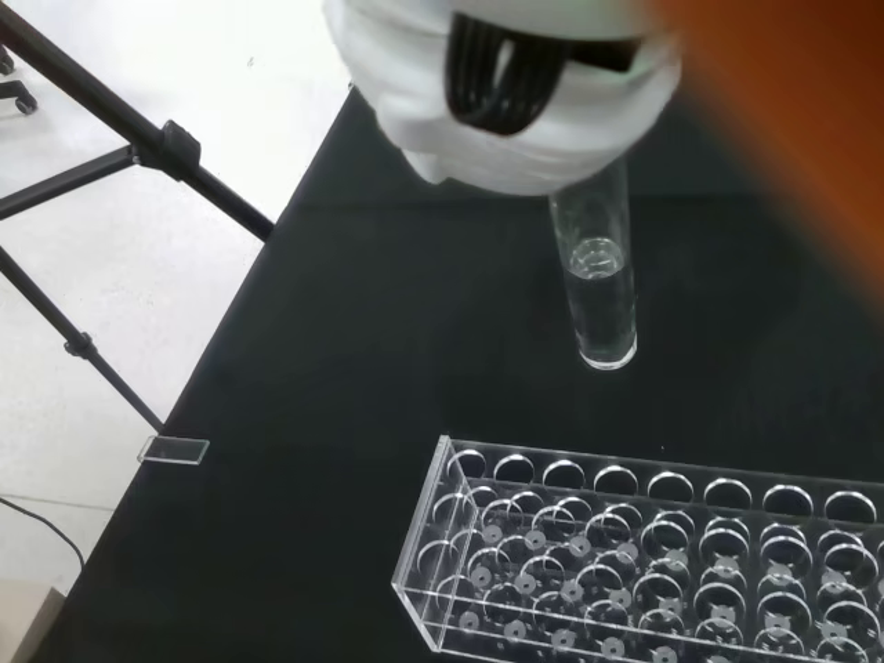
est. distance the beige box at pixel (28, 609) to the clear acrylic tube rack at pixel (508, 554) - 11.3 inches
